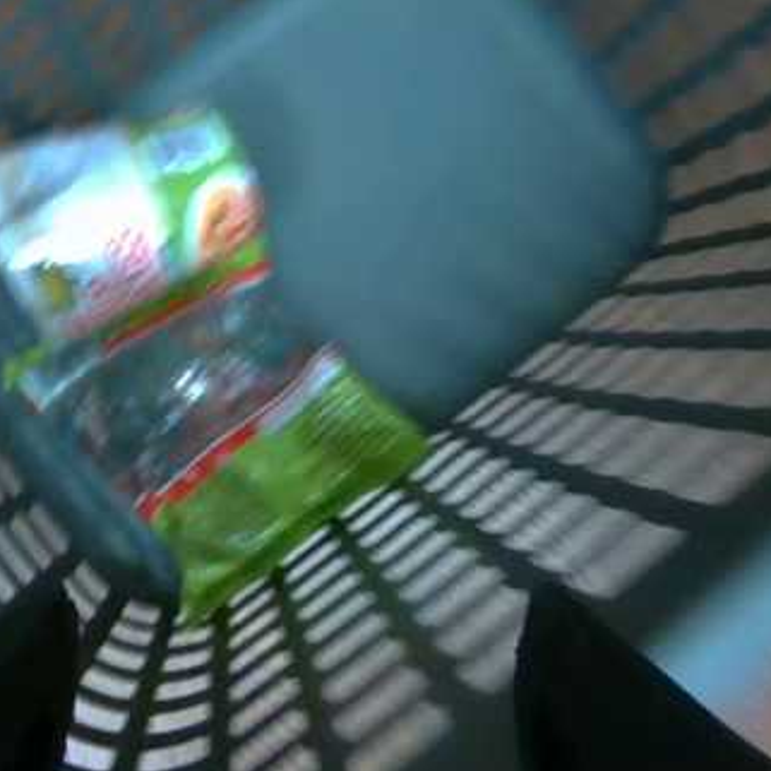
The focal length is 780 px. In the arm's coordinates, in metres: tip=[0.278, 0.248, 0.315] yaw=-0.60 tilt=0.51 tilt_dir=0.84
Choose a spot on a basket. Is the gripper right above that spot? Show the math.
Basket: pixel (649, 142)
Going straight down, the gripper lands at: (240, 452)
Gap right in the picture ≈ 0.205 m
Gap up in the picture ≈ 0.157 m
Picture right, in the arm's axes = (cos(yaw), sin(yaw)) = (cos(-0.60), sin(-0.60)) = (0.825, -0.565)
Picture up, in the arm's axes = (-sin(yaw), cos(yaw)) = (0.565, 0.825)
Move = gap right * picture right + gap up * picture up = 0.205 * (0.825, -0.565) + 0.157 * (0.565, 0.825) = (0.258, 0.014) m
Goal = tip + move = (0.278, 0.248) + (0.258, 0.014) = (0.536, 0.262) m
Length of the move = sqrt(0.258^2 + 0.014^2) = 0.258 m
Lined up (within 0.02 m)? 0.258 >= 0.02, so no
